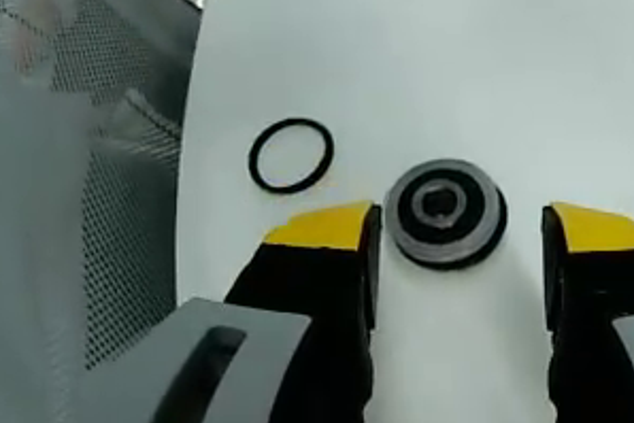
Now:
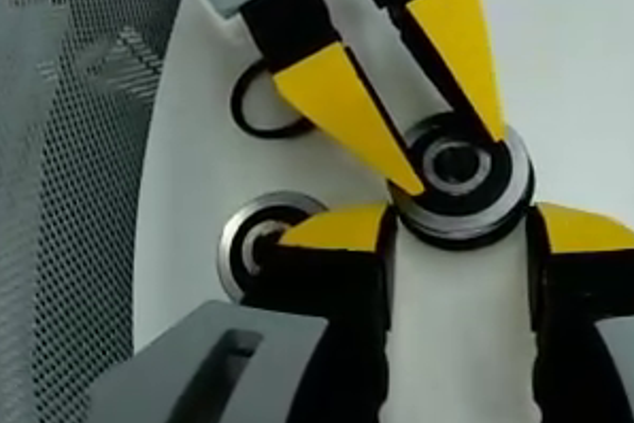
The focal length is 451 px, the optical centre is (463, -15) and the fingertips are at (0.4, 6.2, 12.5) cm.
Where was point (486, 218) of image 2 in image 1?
[468, 243]
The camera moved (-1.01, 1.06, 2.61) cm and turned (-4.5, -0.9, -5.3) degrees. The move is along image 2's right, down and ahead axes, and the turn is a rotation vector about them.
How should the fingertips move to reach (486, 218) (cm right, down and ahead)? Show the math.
Same point in image 1: (468, 243)
Lens distortion: too large to triangulate
Estimated depth ≈ 10.9 cm
Right of the camera ≈ 0.6 cm
Down from the camera ≈ 6.2 cm
From the fingertips = (right, down, depth) - fingertips = (0.6, 6.2, 10.9) - (0.4, 6.2, 12.5) = (0.2, 0.0, -1.6) cm
Between the fingers? yes
